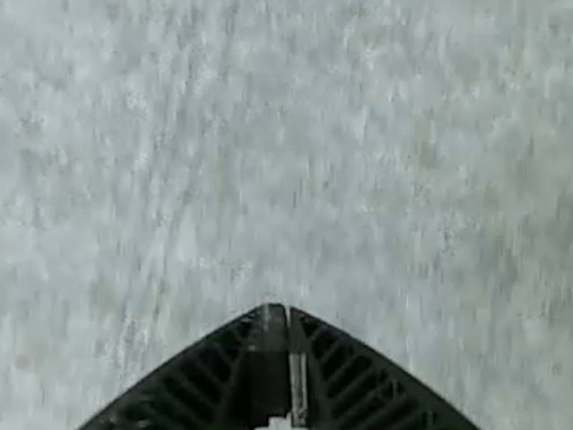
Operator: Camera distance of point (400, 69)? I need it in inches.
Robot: 11.0 inches
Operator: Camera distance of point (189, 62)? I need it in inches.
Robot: 11.2 inches
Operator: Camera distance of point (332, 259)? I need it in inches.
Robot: 10.8 inches
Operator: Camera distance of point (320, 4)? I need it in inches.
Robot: 11.2 inches
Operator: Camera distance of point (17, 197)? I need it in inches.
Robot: 11.2 inches
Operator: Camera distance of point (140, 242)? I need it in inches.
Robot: 11.0 inches
